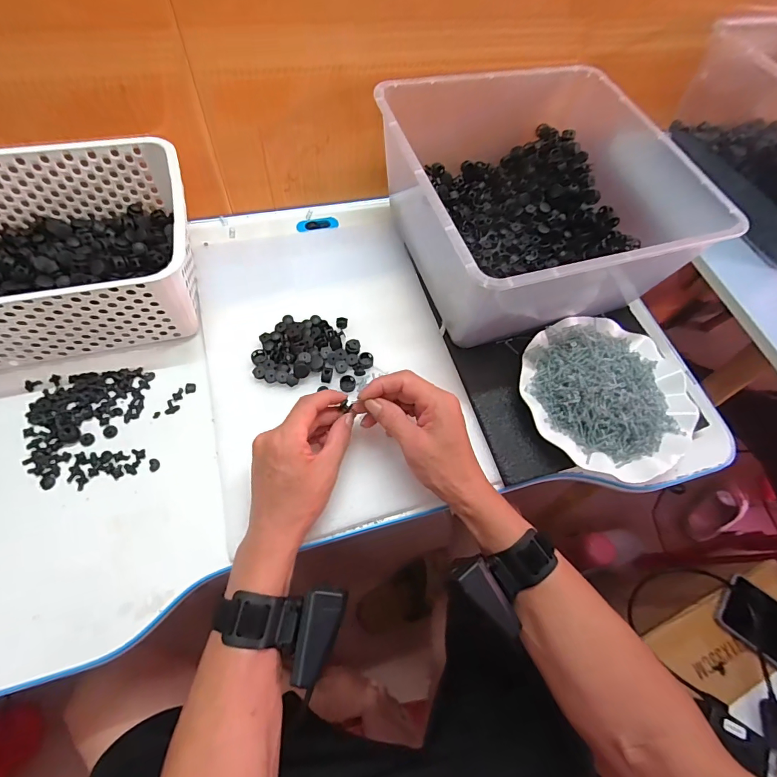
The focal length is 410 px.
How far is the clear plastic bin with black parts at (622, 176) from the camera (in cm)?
48.1
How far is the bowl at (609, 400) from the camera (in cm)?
43.6
